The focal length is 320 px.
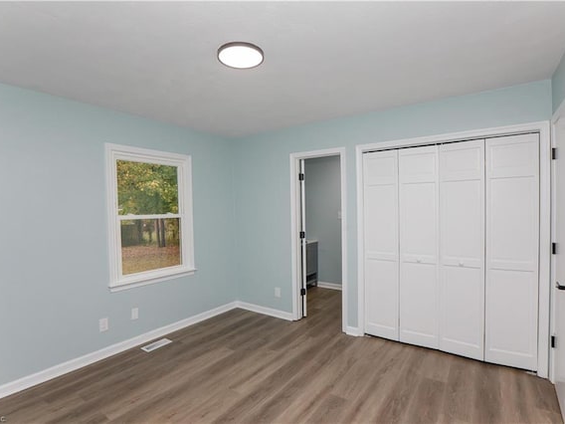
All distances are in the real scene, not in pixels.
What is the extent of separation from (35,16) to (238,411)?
2748 millimetres

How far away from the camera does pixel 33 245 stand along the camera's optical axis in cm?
275

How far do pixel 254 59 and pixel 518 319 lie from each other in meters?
3.03

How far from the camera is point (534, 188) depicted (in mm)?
2616

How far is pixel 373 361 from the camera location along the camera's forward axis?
9.79 ft

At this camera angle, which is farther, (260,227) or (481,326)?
(260,227)

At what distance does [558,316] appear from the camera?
7.70 ft

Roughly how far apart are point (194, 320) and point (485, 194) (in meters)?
3.58

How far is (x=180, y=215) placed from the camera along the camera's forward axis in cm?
409

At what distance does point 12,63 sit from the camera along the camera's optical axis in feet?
7.32

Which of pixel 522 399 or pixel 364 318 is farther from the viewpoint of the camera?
pixel 364 318

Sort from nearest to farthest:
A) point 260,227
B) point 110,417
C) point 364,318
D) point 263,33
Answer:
point 263,33, point 110,417, point 364,318, point 260,227

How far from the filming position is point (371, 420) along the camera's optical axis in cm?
218

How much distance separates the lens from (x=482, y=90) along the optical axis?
2.79m

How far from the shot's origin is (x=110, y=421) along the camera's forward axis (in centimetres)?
225

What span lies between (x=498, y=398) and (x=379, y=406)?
91 centimetres

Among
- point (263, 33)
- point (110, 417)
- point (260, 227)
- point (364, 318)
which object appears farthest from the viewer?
point (260, 227)

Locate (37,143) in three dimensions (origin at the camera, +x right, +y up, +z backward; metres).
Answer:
(-2.11, 0.59, -2.78)

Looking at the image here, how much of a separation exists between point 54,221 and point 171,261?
1.41m

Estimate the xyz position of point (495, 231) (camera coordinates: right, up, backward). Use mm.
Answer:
(1911, -173, -2797)

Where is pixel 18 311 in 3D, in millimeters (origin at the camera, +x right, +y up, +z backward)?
(-2163, -812, -2654)

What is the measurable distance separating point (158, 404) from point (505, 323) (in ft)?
9.77

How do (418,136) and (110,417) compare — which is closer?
(110,417)
